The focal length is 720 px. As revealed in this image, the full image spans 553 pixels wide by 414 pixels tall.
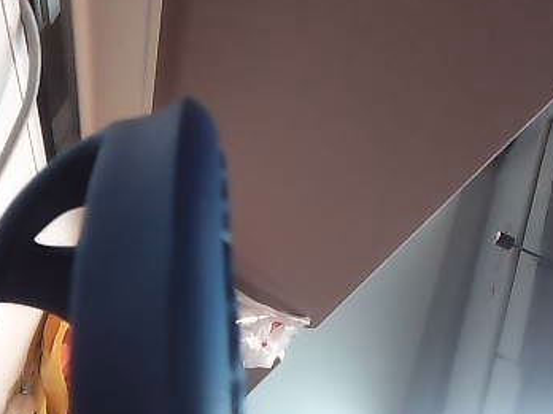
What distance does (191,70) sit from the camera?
0.626m

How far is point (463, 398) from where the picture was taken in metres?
4.261

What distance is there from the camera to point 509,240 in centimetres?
460.8

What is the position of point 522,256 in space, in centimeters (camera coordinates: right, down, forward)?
(148.3, 29.8, 440.9)

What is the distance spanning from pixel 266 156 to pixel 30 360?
1.322 ft

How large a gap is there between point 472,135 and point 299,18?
16.5 centimetres

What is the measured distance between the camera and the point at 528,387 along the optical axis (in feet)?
12.977

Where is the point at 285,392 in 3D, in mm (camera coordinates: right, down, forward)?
(52, 1124, 4355)

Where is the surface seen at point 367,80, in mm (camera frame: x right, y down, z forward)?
(70, -98, 554)

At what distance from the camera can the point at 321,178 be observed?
2.308ft

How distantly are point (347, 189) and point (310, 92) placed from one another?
14.1 cm

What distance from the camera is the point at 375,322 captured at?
4639 mm

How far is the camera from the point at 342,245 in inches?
32.02

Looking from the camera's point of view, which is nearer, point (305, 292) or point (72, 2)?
point (72, 2)

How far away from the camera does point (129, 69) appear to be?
604 millimetres

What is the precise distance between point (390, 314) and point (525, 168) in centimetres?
136.8

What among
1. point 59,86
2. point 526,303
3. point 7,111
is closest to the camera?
point 7,111

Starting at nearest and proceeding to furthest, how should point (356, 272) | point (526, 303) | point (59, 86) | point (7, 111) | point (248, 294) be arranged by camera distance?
point (7, 111) < point (59, 86) < point (356, 272) < point (248, 294) < point (526, 303)

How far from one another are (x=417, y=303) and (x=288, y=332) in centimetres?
378.8

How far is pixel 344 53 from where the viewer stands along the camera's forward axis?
53.9cm

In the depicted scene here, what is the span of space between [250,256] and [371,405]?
3.763 metres

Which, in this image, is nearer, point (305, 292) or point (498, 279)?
point (305, 292)

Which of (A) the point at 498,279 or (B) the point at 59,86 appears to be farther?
(A) the point at 498,279
